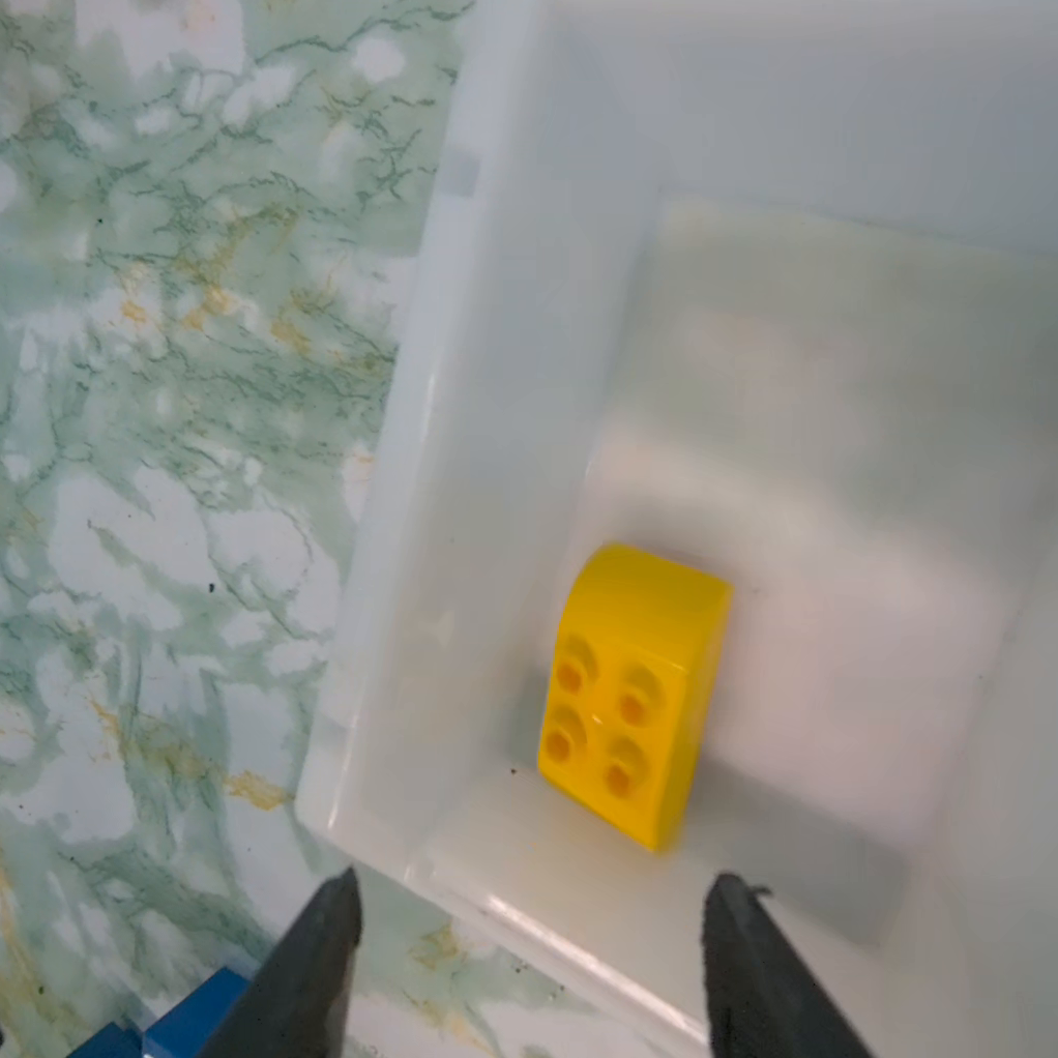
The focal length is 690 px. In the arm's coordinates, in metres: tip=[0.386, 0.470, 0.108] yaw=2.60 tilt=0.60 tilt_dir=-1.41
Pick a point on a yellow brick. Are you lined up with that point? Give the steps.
Yellow brick: at (646, 607)
Where the gripper would land, going straight down: (624, 766)
Error right in the image ~ 0.005 m
Error up in the image ~ 0.032 m
Image right, in the arm's axes = (cos(yaw), sin(yaw)) = (cos(2.60), sin(2.60)) = (-0.857, 0.516)
Image up, in the arm's axes = (-sin(yaw), cos(yaw)) = (-0.516, -0.857)
Move = error right * image right + error up * image up = 0.005 * (-0.857, 0.516) + 0.032 * (-0.516, -0.857) = (-0.021, -0.025) m
New position = tip + move = (0.386, 0.470) + (-0.021, -0.025) = (0.365, 0.445) m
Distance to move = sqrt((-0.021)**2 + (-0.025)**2) = 0.033 m
Lined up (within 0.02 m)? 0.033 >= 0.02, so no
